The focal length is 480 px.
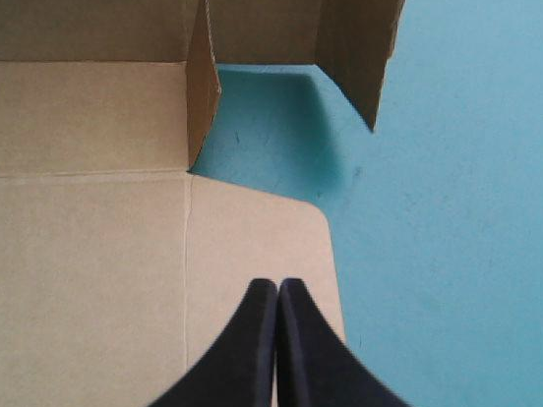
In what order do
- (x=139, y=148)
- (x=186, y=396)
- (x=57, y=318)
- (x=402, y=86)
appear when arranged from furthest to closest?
1. (x=402, y=86)
2. (x=139, y=148)
3. (x=57, y=318)
4. (x=186, y=396)

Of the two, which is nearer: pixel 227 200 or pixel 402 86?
pixel 227 200

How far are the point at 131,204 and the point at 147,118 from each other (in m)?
0.070

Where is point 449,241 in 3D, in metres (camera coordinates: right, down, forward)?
(0.126, 0.027, 0.347)

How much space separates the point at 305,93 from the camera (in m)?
0.387

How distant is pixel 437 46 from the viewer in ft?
1.398

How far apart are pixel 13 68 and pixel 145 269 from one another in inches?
7.39

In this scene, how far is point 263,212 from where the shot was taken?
33.8 centimetres

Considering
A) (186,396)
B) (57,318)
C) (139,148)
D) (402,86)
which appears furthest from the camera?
(402,86)

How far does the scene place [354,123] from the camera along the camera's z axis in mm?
381

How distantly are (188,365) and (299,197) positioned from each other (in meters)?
0.134

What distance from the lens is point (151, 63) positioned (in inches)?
14.85

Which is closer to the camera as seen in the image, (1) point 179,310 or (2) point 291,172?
(1) point 179,310

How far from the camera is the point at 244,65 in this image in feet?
1.286

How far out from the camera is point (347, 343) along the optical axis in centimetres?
30.8

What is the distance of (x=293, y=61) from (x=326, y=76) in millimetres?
31

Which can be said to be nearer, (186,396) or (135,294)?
(186,396)

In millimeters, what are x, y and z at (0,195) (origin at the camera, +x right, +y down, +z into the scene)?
(-176, -6, 319)

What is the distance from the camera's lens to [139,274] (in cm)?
30.8

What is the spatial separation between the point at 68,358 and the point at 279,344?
225 mm

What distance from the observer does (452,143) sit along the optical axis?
38.5cm

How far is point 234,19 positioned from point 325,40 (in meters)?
0.068

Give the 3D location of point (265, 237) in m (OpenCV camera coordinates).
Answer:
(-0.004, 0.023, 0.331)
